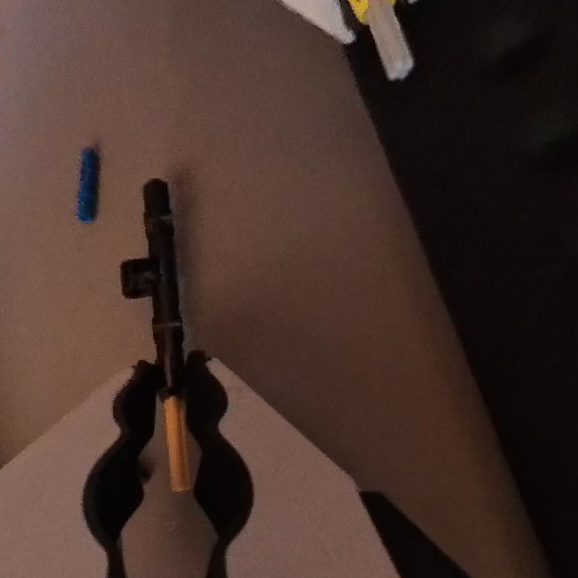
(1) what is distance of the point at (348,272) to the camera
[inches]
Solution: 6.1 inches
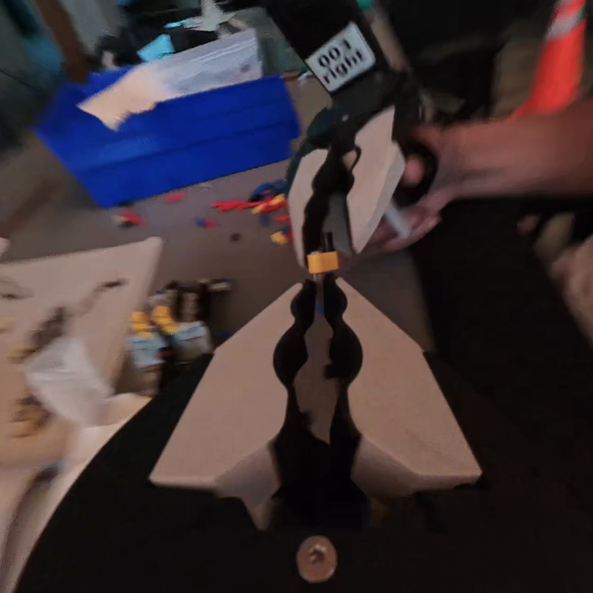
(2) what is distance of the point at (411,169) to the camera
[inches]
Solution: 8.0 inches
